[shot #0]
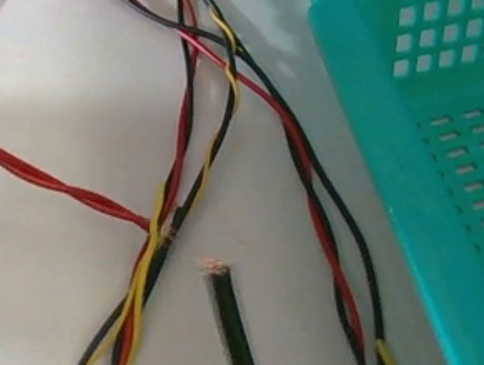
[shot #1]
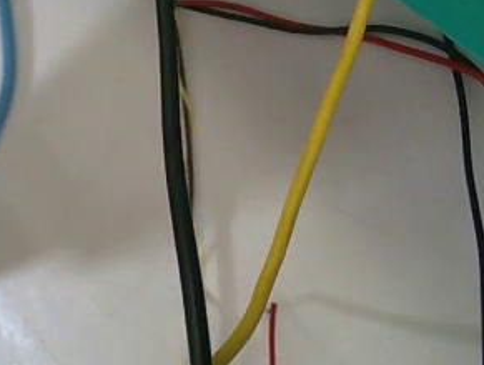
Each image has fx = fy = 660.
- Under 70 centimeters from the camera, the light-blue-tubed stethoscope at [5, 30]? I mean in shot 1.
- yes
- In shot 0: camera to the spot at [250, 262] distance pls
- 27.4 centimeters
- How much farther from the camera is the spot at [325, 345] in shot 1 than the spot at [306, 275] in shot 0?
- 4.7 centimeters
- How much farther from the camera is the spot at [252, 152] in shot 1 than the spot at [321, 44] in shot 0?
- 13.8 centimeters
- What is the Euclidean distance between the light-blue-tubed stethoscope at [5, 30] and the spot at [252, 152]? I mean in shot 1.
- 19.4 centimeters
